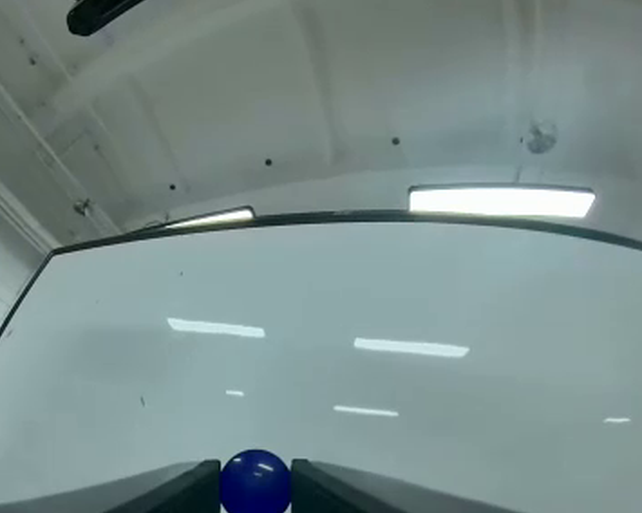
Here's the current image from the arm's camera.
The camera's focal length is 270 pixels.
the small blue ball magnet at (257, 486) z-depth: 73 millimeters
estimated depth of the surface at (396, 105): 2078 millimeters
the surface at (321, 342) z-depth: 237 millimeters
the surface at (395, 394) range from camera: 199 millimeters
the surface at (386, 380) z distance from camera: 208 millimeters
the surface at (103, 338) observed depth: 251 millimeters
